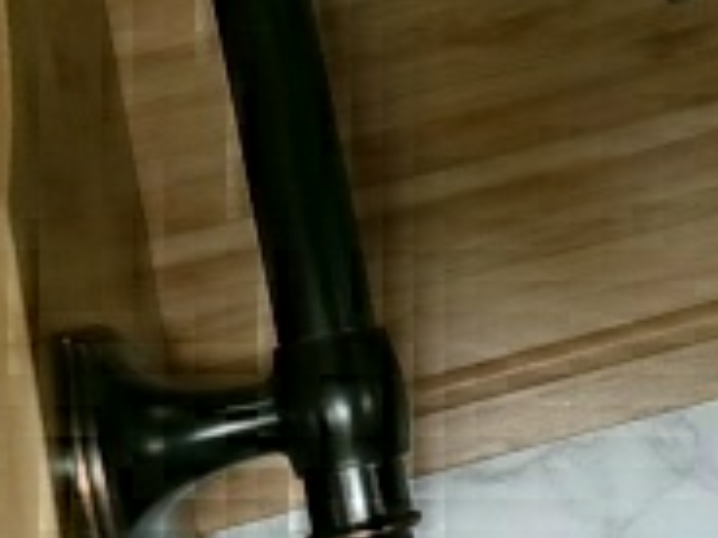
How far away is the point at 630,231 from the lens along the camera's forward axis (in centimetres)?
31.7

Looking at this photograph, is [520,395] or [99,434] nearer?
[99,434]

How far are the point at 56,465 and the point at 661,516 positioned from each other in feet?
0.540

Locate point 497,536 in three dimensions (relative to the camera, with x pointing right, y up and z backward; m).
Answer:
(0.037, -0.072, -0.326)

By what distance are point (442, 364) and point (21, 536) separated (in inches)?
4.92

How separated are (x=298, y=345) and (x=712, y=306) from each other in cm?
12.1

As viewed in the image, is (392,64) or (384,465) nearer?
(384,465)

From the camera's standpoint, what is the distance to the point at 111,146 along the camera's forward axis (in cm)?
31.4

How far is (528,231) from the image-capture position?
0.320 meters

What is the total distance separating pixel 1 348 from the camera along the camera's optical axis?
0.234 meters

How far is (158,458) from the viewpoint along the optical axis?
0.248m

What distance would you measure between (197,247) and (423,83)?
0.075 m

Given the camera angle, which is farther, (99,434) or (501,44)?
(501,44)

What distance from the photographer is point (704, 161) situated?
1.035 ft

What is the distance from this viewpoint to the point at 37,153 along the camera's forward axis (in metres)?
0.258

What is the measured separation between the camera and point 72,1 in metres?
0.307

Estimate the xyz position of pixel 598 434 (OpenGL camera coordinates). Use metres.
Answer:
(0.065, -0.045, -0.324)

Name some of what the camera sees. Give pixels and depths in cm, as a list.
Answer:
- dark bar handle (279, 118): 26.3 cm
